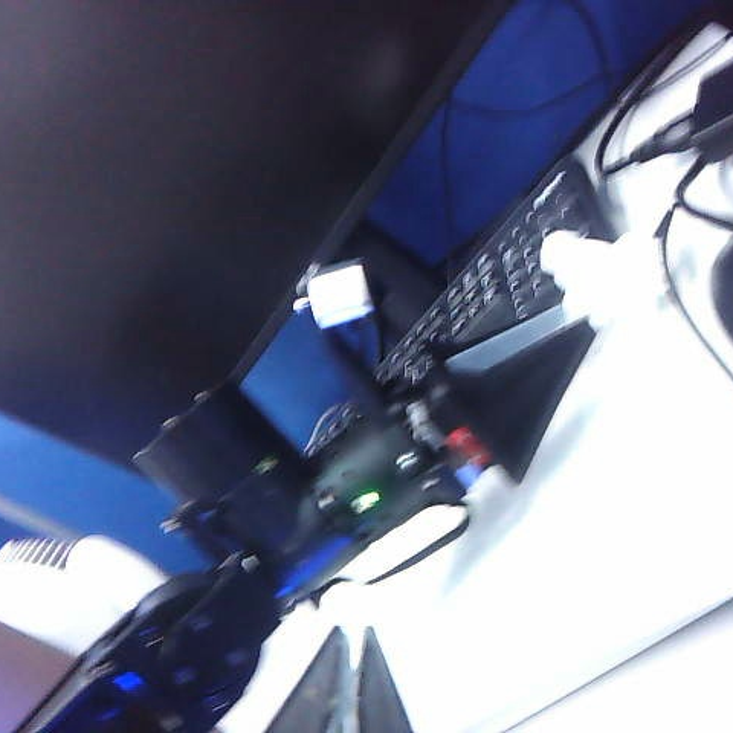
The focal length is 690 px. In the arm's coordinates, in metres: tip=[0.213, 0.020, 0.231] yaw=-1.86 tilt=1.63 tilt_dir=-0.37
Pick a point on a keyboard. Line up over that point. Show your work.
Keyboard: at (501, 290)
Where the gripper would land: right of the picture
Gap right in the picture ≈ -0.043 m
Gap up in the picture ≈ 0.407 m
Picture right, in the arm's axes = (cos(yaw), sin(yaw)) = (cos(-1.86), sin(-1.86)) = (-0.285, -0.958)
Picture up, in the arm's axes = (-sin(yaw), cos(yaw)) = (0.958, -0.285)
Move = gap right × picture right + gap up × picture up = -0.043 × (-0.285, -0.958) + 0.407 × (0.958, -0.285) = (0.402, -0.075) m
New position = tip + move = (0.213, 0.020) + (0.402, -0.075) = (0.615, -0.055) m
Length of the move = √(0.402² + (-0.075)²) = 0.409 m
Lined up before moving (within 0.02 m)? 0.409 ≥ 0.02, so no
